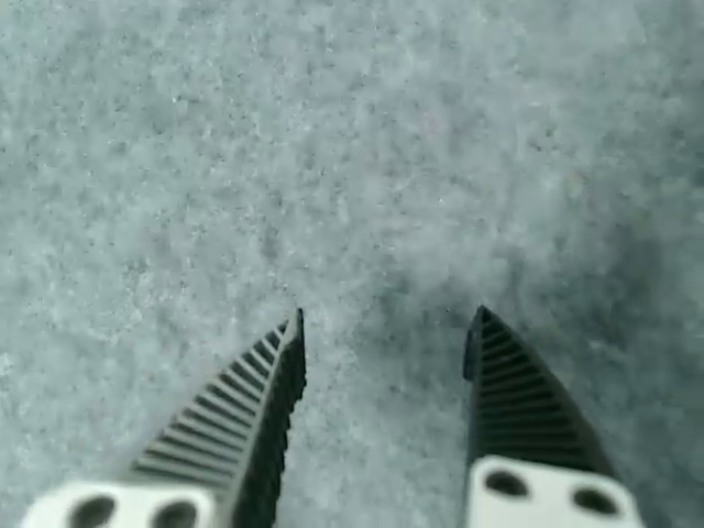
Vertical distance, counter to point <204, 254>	0.0 cm
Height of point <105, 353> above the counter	0.0 cm
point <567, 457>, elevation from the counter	5.6 cm
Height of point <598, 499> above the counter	6.3 cm
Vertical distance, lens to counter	14.7 cm
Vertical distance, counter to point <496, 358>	3.4 cm
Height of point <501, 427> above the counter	5.2 cm
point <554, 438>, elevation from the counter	5.3 cm
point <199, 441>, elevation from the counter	6.7 cm
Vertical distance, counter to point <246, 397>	5.6 cm
